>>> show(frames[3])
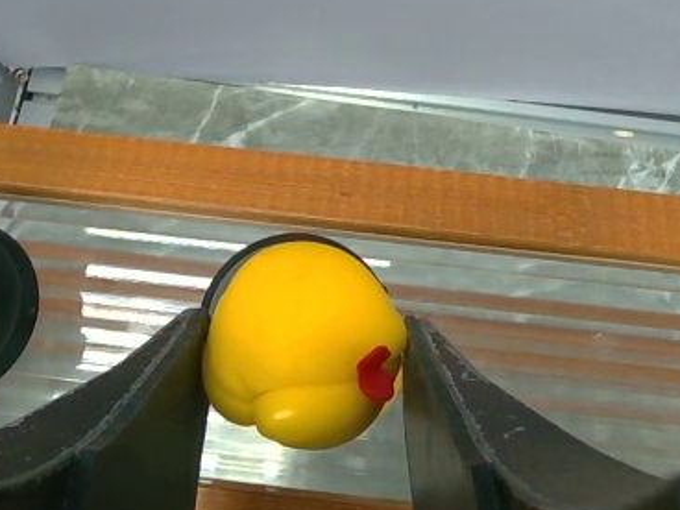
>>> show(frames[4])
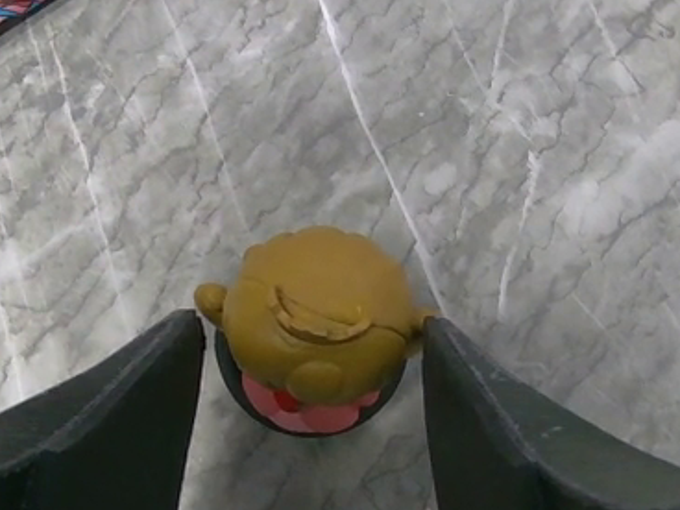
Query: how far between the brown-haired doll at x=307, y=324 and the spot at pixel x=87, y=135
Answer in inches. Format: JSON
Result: {"value_in": 3.9}
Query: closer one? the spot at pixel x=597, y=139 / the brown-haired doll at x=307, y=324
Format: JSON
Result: {"value": "brown-haired doll at x=307, y=324"}
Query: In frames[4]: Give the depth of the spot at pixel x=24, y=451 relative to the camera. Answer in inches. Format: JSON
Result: {"value_in": 3.0}
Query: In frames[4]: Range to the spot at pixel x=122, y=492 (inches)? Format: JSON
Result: {"value_in": 3.8}
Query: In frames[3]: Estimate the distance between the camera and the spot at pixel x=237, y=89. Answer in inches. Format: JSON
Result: {"value_in": 20.6}
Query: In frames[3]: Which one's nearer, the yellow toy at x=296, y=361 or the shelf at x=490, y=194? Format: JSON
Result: {"value": "yellow toy"}
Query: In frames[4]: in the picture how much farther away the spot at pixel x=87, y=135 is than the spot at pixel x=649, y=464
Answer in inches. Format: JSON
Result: {"value_in": 4.5}
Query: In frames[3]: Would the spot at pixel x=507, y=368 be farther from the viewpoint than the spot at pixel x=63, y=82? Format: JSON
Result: {"value": false}
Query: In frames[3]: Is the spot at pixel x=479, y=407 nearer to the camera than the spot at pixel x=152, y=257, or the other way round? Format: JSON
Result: {"value": "spot at pixel x=479, y=407"}
